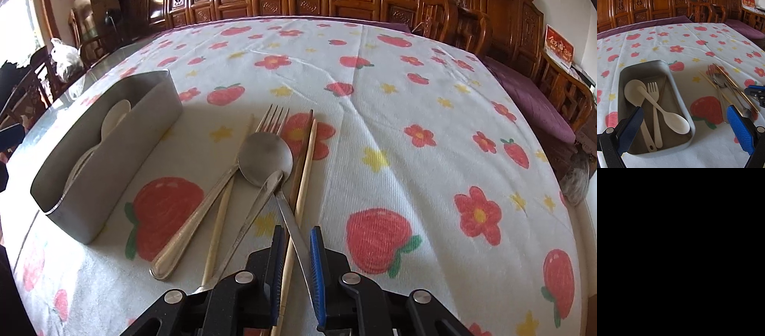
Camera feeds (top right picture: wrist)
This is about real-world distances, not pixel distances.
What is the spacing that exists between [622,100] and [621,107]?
0.02 m

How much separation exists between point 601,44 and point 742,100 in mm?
709

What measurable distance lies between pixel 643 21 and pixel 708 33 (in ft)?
2.95

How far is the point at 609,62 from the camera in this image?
0.36 metres

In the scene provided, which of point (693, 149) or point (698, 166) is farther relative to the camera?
point (693, 149)

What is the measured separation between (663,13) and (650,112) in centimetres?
121.8

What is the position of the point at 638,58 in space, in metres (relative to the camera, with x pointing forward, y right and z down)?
(0.374, -0.152, -0.088)

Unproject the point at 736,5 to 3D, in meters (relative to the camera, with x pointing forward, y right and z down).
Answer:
(1.166, 0.798, -1.125)

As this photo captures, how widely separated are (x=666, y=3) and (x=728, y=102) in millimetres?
1258

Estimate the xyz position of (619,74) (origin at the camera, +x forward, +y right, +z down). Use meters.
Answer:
(0.320, -0.200, -0.028)

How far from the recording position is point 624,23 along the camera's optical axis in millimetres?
1026

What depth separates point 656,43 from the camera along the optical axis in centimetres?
45.3

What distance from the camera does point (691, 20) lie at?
1056mm

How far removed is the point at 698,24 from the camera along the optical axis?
64.4 centimetres

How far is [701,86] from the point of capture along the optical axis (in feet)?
0.96

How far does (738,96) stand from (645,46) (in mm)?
392

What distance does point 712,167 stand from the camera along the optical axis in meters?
0.16

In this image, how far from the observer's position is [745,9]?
111.9 cm

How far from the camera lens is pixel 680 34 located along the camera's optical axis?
0.52 metres

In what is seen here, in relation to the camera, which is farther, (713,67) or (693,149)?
(713,67)

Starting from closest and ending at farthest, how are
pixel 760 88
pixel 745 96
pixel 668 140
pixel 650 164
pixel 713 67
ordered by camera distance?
pixel 650 164, pixel 668 140, pixel 760 88, pixel 745 96, pixel 713 67

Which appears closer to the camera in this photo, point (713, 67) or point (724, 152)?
point (724, 152)

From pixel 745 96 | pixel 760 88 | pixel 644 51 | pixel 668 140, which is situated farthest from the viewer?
pixel 644 51
